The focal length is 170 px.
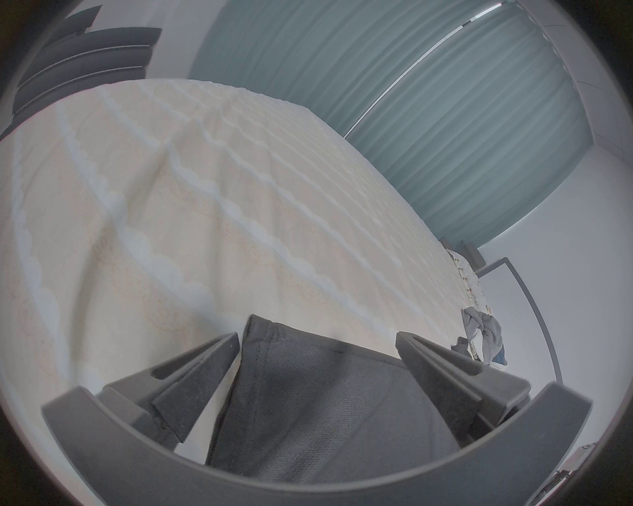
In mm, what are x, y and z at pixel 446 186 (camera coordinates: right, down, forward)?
(1109, -565, 1178)

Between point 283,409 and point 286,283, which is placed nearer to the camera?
point 283,409

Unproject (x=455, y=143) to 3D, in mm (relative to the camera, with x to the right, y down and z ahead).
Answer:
(1086, -853, 947)

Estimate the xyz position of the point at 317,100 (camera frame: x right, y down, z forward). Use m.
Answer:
(0.014, -1.146, 1.019)

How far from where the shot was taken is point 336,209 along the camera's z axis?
26.6 cm

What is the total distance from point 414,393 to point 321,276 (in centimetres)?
17.7

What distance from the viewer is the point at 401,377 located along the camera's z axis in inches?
5.82

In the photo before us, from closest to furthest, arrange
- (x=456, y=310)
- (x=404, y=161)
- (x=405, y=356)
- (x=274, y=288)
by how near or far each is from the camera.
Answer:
1. (x=405, y=356)
2. (x=274, y=288)
3. (x=456, y=310)
4. (x=404, y=161)

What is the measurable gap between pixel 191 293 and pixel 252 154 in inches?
7.83

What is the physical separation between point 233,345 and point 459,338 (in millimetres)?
522

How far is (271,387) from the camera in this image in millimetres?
82

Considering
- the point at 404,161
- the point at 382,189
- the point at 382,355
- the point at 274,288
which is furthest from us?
the point at 404,161

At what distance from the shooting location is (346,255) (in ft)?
0.70

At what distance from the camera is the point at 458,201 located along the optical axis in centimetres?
122.2

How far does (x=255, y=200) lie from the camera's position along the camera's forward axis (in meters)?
0.16

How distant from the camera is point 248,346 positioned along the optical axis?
0.296ft

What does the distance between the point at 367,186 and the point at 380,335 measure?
17.94 inches

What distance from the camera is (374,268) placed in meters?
0.24

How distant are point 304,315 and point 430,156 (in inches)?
60.61

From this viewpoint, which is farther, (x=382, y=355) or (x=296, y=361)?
(x=382, y=355)

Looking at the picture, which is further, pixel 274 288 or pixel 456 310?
pixel 456 310

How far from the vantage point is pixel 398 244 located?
0.37m

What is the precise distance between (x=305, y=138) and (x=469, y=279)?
1.35m
